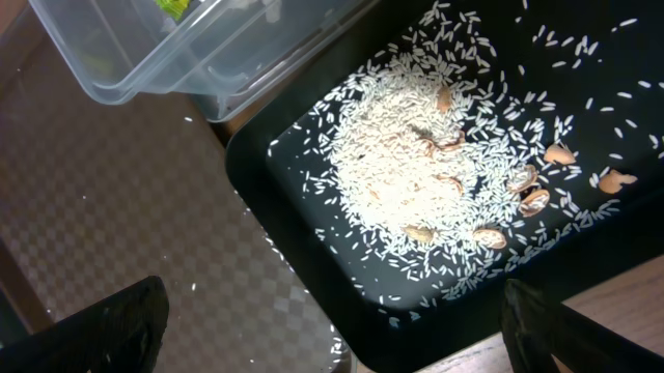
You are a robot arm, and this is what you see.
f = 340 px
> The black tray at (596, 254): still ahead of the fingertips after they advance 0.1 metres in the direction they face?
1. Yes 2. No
2
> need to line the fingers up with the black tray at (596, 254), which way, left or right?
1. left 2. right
2
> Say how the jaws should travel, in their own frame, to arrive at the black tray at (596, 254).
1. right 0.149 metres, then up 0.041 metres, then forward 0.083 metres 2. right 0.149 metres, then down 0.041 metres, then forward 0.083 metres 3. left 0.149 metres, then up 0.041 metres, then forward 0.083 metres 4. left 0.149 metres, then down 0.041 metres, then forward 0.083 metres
2
